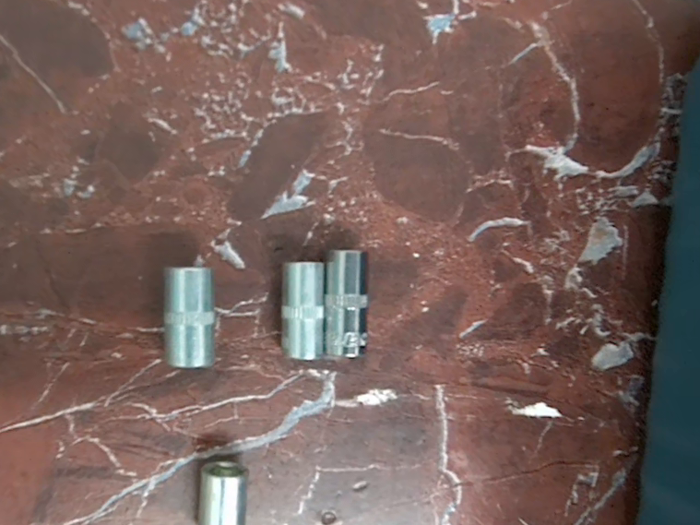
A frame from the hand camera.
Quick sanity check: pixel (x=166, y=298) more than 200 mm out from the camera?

no

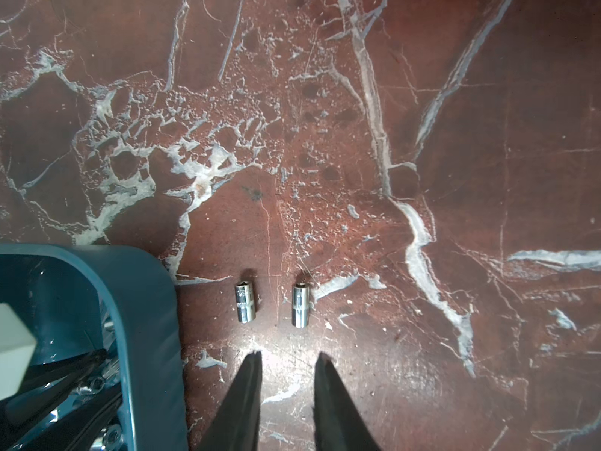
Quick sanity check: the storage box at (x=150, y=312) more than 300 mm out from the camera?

no

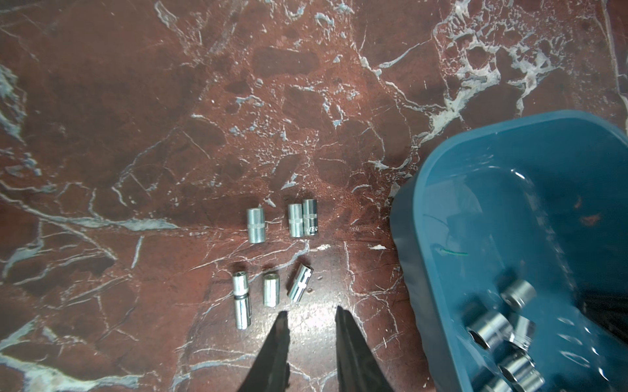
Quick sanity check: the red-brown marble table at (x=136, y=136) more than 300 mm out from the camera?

no

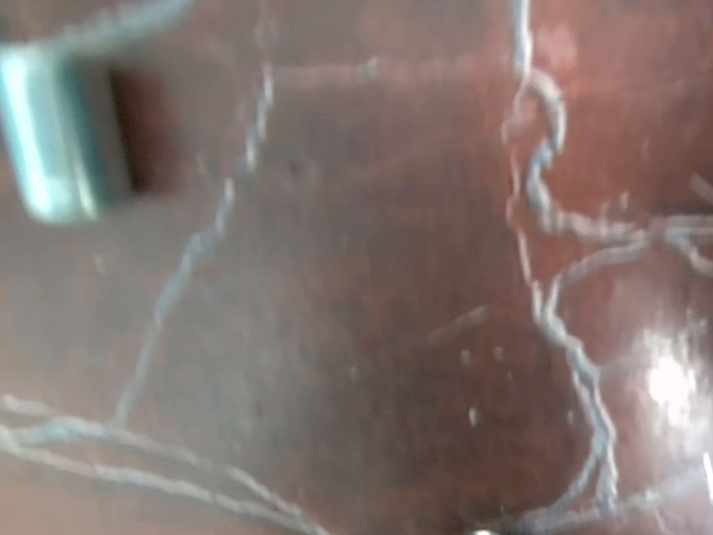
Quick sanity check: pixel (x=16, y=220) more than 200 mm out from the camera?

no

